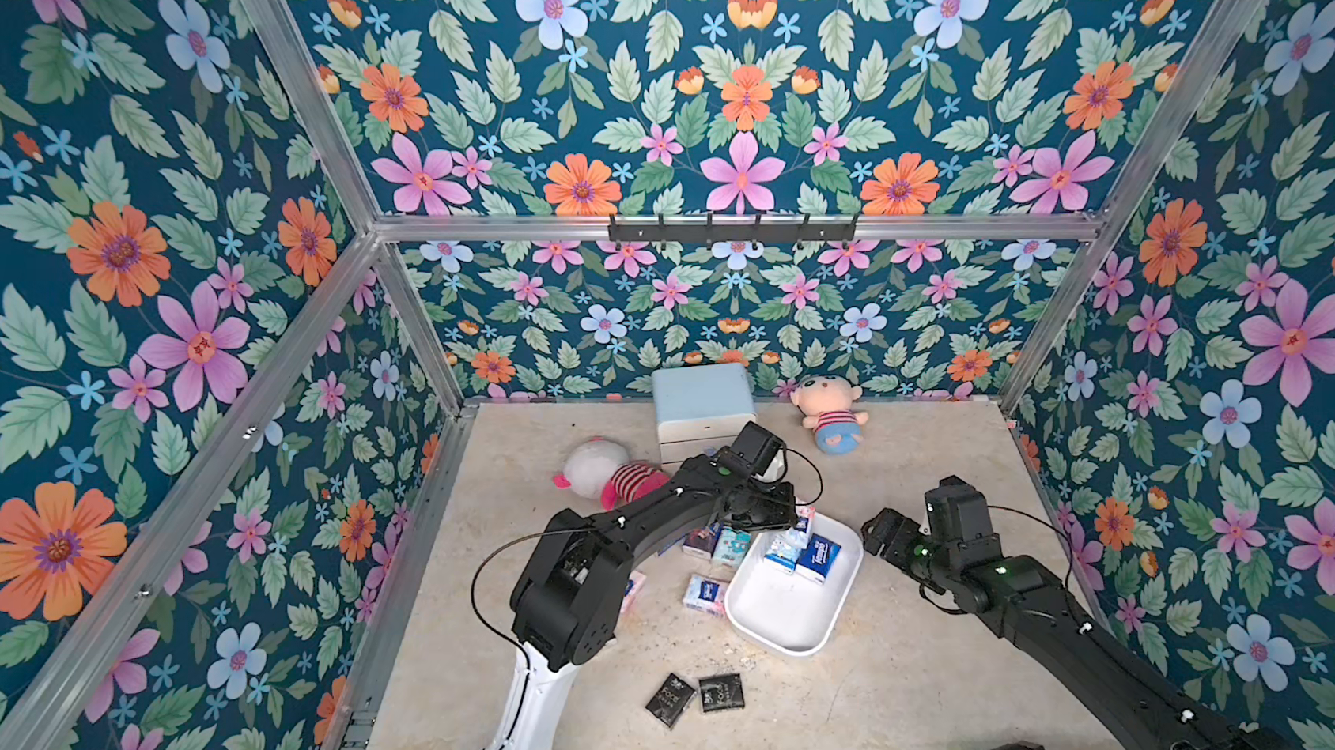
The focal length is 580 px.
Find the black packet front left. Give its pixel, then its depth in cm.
(673, 694), 83.0 cm
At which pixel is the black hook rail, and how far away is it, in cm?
(661, 233), 93.9 cm
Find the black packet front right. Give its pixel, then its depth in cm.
(718, 692), 83.3 cm
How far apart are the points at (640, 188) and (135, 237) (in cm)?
61.0
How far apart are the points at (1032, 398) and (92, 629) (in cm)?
142.2
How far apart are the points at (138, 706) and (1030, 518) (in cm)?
100.6
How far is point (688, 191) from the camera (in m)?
0.91
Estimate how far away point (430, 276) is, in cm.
103.6
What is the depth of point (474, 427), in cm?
119.3
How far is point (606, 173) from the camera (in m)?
0.90
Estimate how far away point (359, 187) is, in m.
0.89
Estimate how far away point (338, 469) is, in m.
0.91
